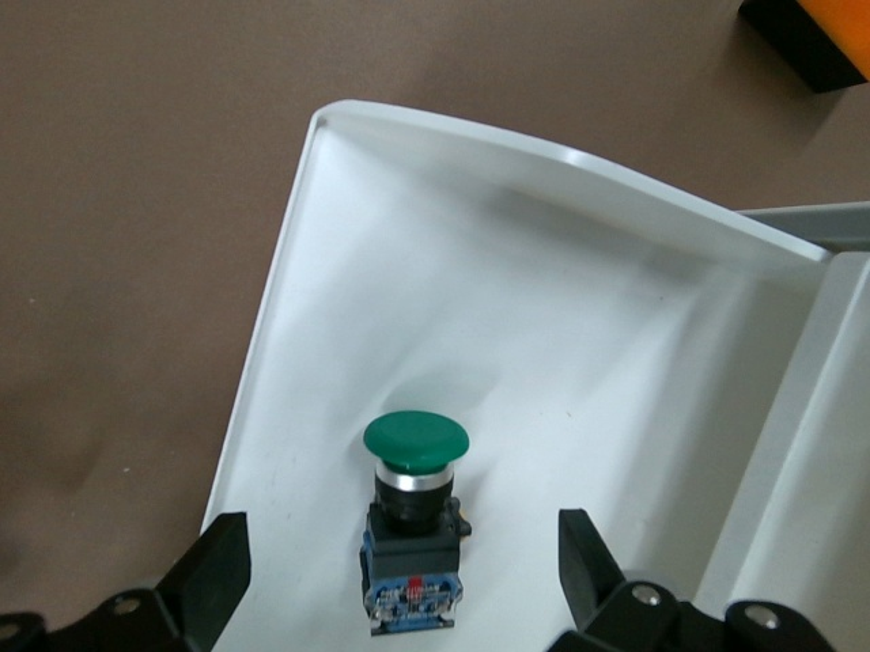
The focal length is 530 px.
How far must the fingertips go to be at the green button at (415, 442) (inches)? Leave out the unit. 1.1
